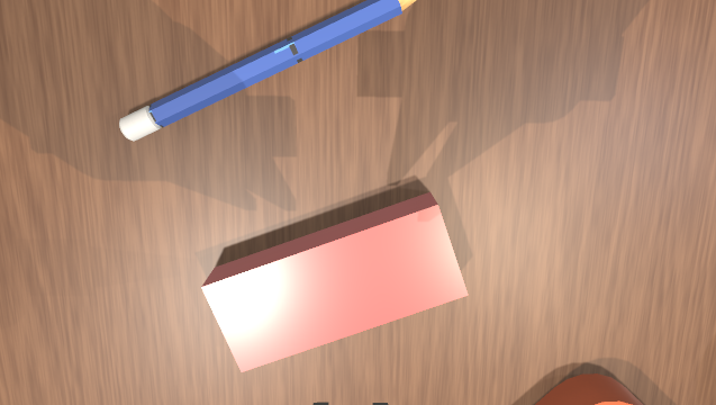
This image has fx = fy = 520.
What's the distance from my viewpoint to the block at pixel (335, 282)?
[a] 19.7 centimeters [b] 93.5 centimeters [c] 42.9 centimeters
[a]
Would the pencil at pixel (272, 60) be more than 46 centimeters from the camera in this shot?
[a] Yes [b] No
[b]
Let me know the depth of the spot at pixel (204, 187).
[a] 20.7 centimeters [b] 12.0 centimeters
[a]
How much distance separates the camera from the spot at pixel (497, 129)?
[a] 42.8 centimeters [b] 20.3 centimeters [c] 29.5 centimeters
[b]
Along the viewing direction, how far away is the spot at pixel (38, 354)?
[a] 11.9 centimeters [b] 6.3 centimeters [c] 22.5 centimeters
[c]
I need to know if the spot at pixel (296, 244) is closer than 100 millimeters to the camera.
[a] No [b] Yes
[a]
